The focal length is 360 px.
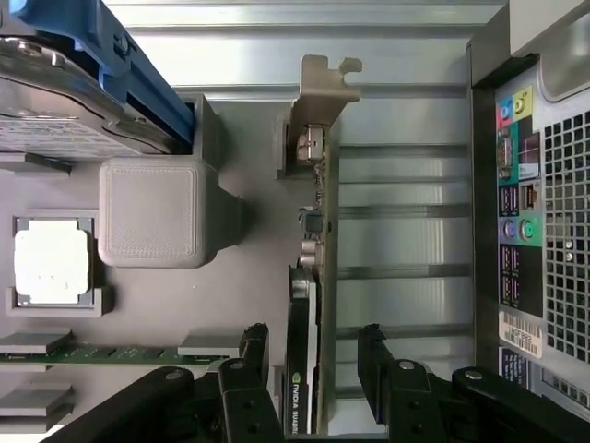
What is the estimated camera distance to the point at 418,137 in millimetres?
239

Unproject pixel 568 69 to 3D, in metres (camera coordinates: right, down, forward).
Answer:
(0.129, -0.073, 0.168)

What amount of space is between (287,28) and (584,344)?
240 millimetres

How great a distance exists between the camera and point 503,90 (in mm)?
213

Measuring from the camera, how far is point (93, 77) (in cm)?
10.0

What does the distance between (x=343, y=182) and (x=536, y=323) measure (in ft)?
0.442

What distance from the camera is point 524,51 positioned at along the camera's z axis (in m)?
0.179

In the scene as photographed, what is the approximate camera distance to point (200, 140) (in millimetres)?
192

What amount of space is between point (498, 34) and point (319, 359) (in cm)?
19.4

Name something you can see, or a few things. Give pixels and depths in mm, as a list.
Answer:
- gpu (303,305): 157 mm
- silvery end bracket (324,88): 113 mm

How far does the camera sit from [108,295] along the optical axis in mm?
224

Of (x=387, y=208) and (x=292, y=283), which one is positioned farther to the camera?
(x=387, y=208)

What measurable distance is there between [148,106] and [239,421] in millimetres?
113

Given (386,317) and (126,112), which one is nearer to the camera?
(126,112)

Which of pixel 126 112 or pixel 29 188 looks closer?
pixel 126 112

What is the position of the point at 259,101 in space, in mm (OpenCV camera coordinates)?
(-22, -80, 234)

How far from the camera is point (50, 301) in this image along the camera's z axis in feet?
0.705

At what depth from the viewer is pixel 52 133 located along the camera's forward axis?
15.0 centimetres
